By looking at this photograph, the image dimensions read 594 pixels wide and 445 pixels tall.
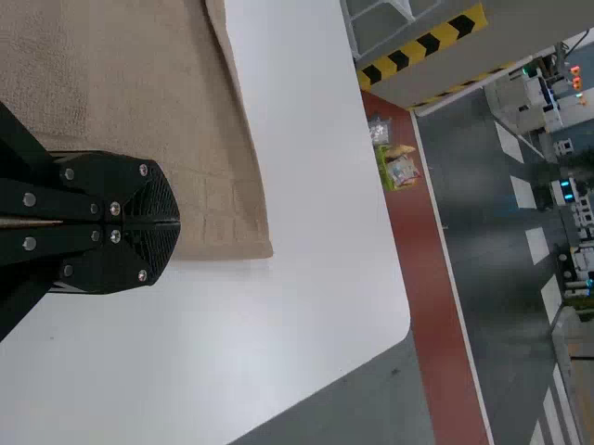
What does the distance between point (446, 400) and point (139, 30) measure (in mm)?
2670

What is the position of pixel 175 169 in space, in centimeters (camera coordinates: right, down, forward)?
(-9.6, -3.9, 27.9)

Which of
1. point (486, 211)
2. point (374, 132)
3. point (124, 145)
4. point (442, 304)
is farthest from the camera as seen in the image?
point (486, 211)

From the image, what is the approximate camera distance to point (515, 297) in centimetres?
431.3

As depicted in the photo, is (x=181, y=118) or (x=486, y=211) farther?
(x=486, y=211)

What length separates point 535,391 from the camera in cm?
399.7

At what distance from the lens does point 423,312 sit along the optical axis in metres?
2.380

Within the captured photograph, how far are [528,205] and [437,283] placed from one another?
16.360ft

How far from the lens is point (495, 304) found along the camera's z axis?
3629 mm

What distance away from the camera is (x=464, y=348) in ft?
9.069

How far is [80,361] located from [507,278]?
476.4 centimetres

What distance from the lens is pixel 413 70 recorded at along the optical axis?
2311 millimetres

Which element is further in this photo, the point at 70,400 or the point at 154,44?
the point at 154,44

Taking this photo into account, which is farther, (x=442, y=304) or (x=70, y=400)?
(x=442, y=304)

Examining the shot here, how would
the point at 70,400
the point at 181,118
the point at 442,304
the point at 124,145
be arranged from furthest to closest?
1. the point at 442,304
2. the point at 181,118
3. the point at 124,145
4. the point at 70,400

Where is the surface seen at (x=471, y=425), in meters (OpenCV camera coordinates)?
(1.206, 1.453, 2.558)

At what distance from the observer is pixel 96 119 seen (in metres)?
0.238

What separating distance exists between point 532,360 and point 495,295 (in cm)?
123.9

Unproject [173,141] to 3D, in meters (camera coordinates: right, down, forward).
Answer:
(-0.099, -0.061, 0.283)

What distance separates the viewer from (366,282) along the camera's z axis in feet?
1.435

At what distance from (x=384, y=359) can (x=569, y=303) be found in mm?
6999

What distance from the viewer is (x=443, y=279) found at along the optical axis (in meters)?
2.761

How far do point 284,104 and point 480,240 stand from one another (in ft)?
12.510
